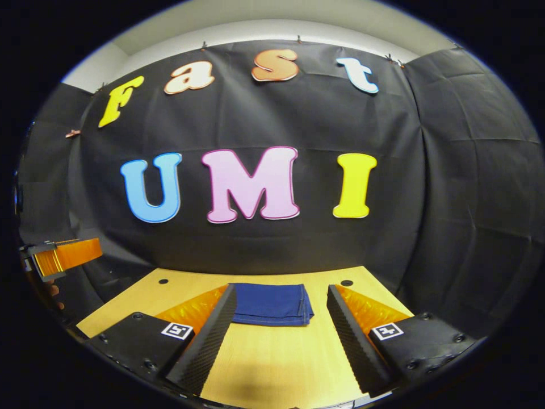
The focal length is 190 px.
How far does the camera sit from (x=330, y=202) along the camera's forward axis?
0.703 m

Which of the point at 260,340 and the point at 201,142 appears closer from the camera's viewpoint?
the point at 260,340

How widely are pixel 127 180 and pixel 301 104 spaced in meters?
0.839

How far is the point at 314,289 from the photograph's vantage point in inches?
25.36

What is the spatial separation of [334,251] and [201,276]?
2.134 feet

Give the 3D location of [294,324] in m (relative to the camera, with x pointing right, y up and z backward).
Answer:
(0.063, -0.405, -0.429)

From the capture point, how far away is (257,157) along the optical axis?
666mm

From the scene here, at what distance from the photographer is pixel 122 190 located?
0.639m

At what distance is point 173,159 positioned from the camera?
0.640m

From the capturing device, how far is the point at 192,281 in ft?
2.425

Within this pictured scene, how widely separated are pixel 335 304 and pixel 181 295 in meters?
0.747

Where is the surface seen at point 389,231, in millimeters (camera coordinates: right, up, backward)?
(538, -138, -707)

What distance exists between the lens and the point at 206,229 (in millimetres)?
710

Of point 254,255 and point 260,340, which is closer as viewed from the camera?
point 260,340

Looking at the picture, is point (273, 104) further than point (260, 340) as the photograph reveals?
Yes

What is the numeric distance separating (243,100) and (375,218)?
2.613ft

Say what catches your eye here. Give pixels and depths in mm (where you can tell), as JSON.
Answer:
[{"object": "jeans", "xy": [271, 304], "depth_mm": 538}, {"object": "table", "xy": [275, 370]}]

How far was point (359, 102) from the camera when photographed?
2.034 feet
